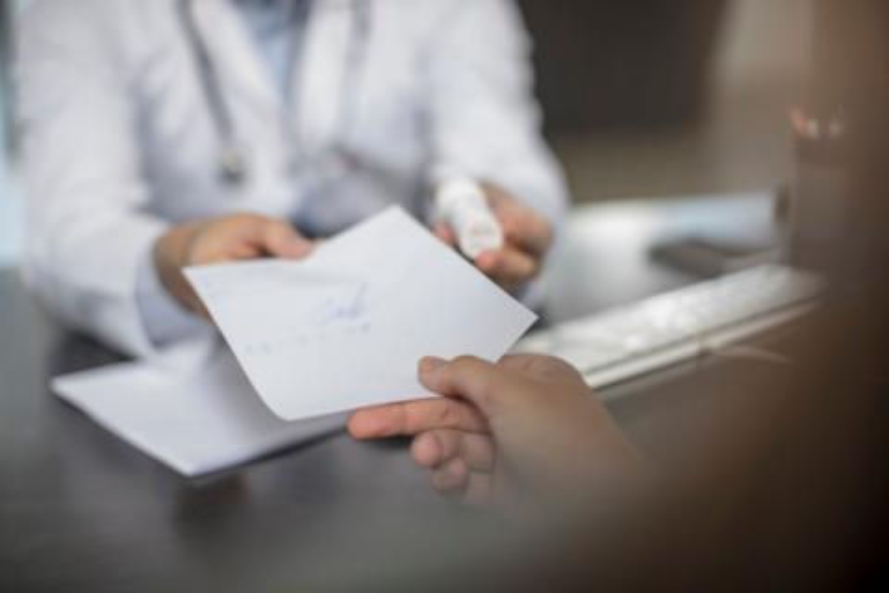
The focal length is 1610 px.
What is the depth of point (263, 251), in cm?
102.6
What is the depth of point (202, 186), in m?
1.406
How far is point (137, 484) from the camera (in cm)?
89.7
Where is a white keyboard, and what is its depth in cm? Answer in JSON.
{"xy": [678, 325], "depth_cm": 108.8}
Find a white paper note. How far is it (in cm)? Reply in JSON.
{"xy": [356, 315], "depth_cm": 90.2}
